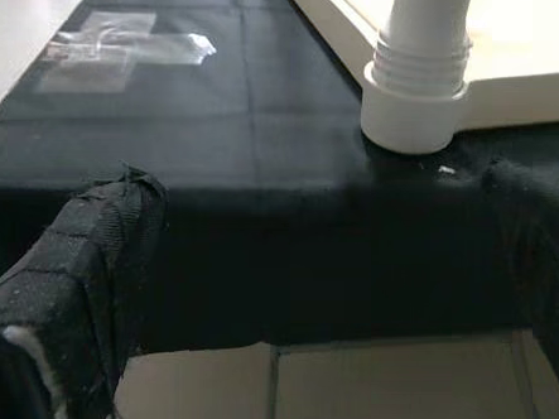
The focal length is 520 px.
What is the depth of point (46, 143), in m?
0.278
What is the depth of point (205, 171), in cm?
26.7
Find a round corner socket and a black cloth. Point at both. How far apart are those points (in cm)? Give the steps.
Round corner socket: at (404, 123), depth ~ 28.4 cm
Black cloth: at (308, 235), depth ~ 26.1 cm
Gap in the image plane ~ 7.8 cm
Depth gap = 28.4 - 26.1 = 2.3 cm
Straight-line distance = sqrt(gap in the image plane**2 + depth gap**2) = sqrt(7.8**2 + 2.3**2) = 8.1 cm
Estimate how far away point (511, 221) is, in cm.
9.4
